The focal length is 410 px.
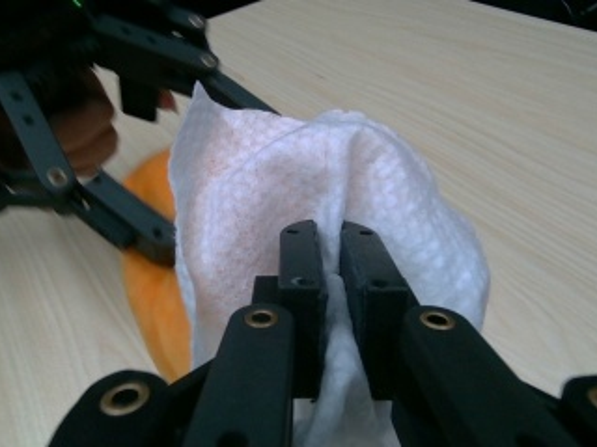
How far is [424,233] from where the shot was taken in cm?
11.8

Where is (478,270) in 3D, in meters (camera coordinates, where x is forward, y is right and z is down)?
(0.119, 0.052, 0.014)

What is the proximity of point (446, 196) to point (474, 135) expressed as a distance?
0.078m

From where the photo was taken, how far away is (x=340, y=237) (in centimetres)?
10.3

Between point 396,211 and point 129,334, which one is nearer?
point 396,211

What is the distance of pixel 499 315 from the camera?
0.210 m

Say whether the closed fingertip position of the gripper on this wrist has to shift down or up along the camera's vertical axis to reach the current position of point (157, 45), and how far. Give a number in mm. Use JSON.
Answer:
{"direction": "up", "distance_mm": 80}

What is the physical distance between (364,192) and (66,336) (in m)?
0.186

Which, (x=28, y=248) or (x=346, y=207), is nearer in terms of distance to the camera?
(x=346, y=207)

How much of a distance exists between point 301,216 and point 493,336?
5.53 inches

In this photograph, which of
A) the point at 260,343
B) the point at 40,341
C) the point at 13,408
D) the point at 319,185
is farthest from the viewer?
the point at 40,341

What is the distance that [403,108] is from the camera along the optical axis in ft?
1.141

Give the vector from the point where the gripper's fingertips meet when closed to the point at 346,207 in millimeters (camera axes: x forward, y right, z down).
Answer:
(7, 9, -11)

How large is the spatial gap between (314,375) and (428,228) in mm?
62

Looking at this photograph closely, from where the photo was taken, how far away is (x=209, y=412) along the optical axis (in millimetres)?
49

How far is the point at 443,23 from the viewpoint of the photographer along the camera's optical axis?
1.535 feet

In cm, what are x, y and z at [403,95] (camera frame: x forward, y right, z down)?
(36.4, 9.4, -11.4)

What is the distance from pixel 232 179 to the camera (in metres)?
0.117

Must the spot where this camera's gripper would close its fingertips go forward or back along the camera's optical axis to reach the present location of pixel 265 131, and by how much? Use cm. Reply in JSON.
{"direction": "forward", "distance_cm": 2.5}

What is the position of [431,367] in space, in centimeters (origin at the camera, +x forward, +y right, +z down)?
(5.8, 1.9, 2.0)

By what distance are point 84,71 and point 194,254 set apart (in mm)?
122

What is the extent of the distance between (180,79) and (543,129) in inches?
10.96

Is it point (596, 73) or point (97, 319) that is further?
point (596, 73)

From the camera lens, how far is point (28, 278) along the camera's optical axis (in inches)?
9.59

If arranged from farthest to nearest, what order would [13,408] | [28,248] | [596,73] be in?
1. [596,73]
2. [28,248]
3. [13,408]

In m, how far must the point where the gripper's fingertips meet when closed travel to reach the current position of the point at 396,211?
0.027

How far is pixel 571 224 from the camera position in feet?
0.819
